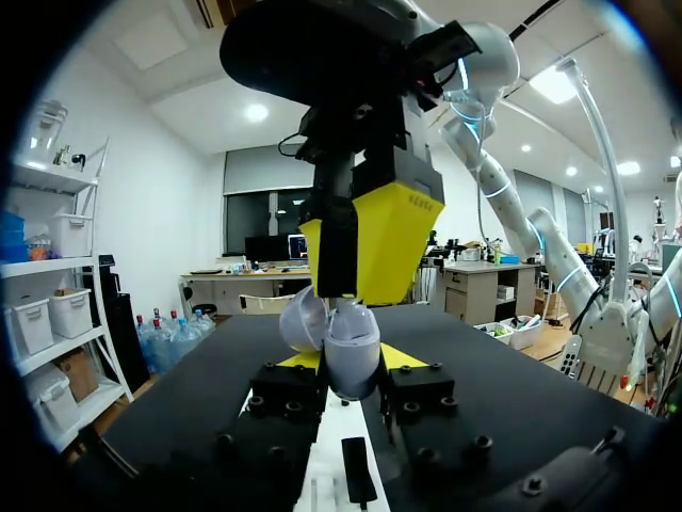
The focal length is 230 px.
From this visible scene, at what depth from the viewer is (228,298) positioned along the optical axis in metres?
2.562

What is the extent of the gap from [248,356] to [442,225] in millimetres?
2994

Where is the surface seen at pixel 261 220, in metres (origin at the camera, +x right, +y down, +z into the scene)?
(-1.228, -0.551, 2.868)

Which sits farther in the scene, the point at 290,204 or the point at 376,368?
the point at 290,204

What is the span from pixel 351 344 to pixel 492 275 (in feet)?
6.805

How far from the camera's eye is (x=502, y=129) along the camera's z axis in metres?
2.058

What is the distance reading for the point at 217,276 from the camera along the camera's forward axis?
2060 millimetres

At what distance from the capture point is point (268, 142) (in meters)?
2.611

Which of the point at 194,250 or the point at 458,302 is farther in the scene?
the point at 194,250

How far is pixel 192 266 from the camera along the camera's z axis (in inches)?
89.80

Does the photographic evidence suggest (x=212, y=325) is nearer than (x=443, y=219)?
Yes

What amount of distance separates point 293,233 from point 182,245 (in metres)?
1.469

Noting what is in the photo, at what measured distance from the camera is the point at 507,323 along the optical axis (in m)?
1.521

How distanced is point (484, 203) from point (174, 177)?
13.806 ft

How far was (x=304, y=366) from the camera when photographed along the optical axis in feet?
0.285

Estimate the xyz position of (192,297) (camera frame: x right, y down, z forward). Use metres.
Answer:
(-2.101, 0.482, 2.398)

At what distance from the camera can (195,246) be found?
237.7 centimetres
